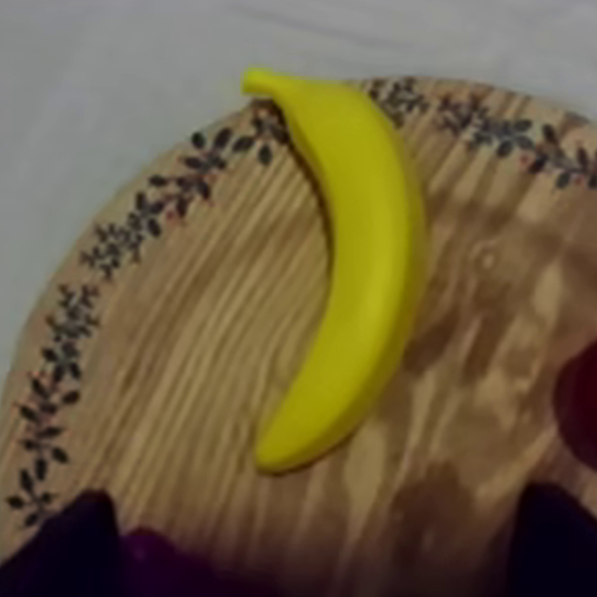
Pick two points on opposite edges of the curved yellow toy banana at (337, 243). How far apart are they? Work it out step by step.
True size: about 13.7 cm
Edge pixels: (332, 82), (343, 437)
Apparent size = sqrt((343 - 332)^2 + (437 - 82)^2) = 355 px
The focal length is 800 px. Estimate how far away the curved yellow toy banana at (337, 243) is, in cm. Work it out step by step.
Depth = focal length * true size / apparent size = 800 * 13.7 / 355 = 30.9 cm
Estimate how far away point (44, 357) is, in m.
0.319
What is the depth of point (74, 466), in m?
0.312
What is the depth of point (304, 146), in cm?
29.9
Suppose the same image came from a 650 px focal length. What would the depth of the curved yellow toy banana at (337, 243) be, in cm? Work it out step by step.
Depth = focal length * true size / apparent size = 650 * 13.7 / 355 = 25.1 cm
